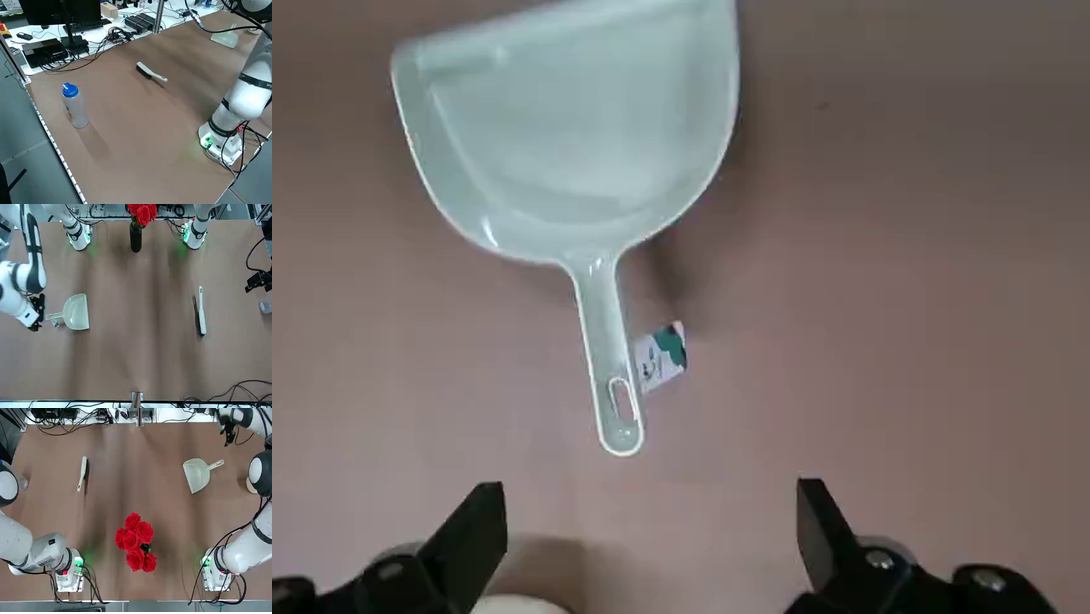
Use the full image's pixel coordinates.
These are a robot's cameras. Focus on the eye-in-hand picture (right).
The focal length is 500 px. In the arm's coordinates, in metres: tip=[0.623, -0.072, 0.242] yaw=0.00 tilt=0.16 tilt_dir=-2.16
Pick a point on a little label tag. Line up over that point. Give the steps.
Little label tag: at (659, 356)
Where the gripper would land: (699, 304)
Error right in the picture ≈ -0.029 m
Error up in the picture ≈ -0.035 m
Picture right, in the arm's axes = (cos(yaw), sin(yaw)) = (cos(0.00), sin(0.00)) = (1.000, 0.000)
Picture up, in the arm's axes = (-sin(yaw), cos(yaw)) = (0.000, 1.000)
Move = error right × picture right + error up × picture up = -0.029 × (1.000, 0.000) + (-0.035) × (0.000, 1.000) = (-0.029, -0.035) m
New position = tip + move = (0.623, -0.072) + (-0.029, -0.035) = (0.594, -0.107) m
Length of the move = √((-0.029)² + (-0.035)²) = 0.045 m
Lined up before moving (within 0.02 m)? 0.045 ≥ 0.02, so no
